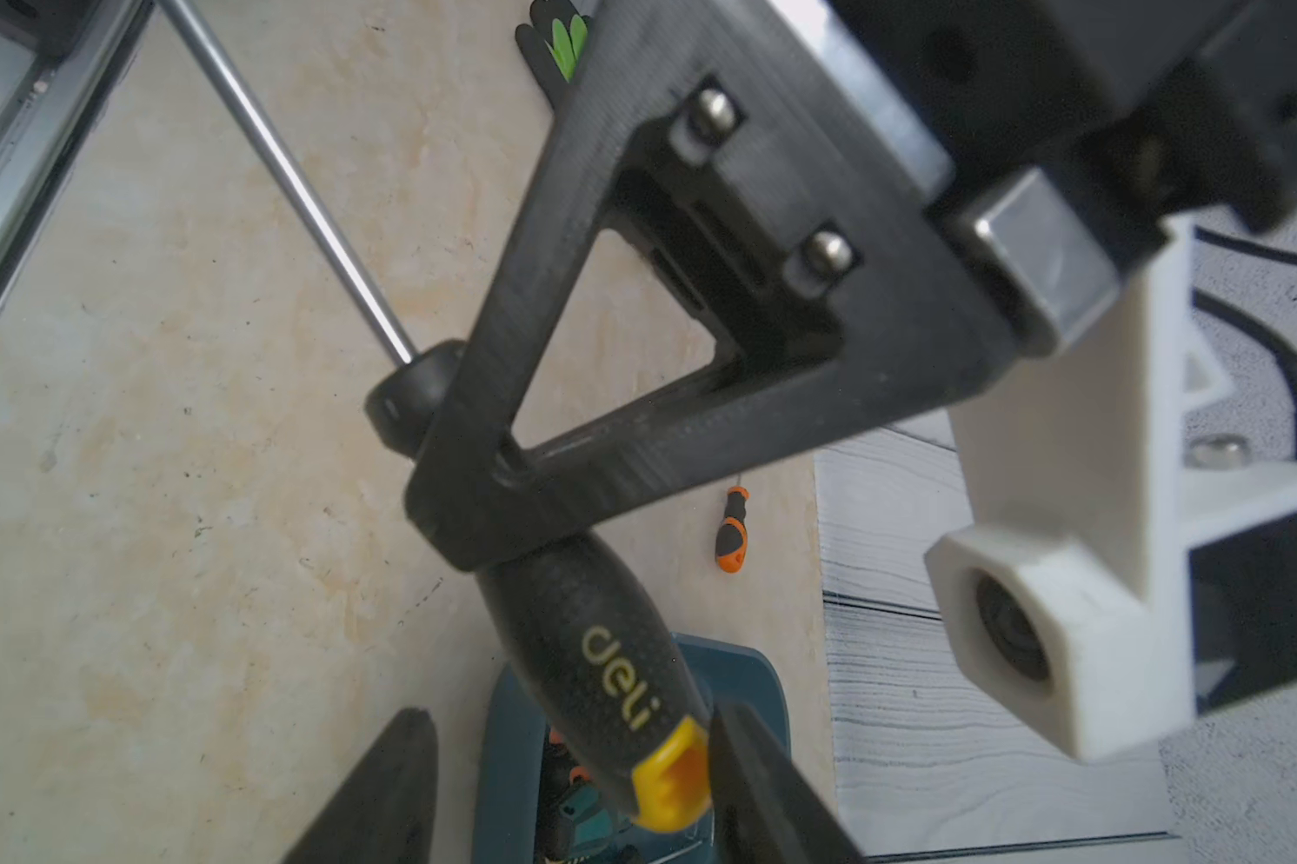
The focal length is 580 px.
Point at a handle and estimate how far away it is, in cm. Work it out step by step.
Position in the image: (584, 637)
Edge pixels: (533, 551), (691, 823)
Apparent size = sqrt((691 - 533)^2 + (823 - 551)^2) = 315 px
Real size ≈ 4.6 cm
Depth = focal length * real size / apparent size = 580 * 4.6 / 315 = 8.5 cm
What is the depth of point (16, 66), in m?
0.260
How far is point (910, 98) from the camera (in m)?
0.068
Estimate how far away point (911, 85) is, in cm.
6.8
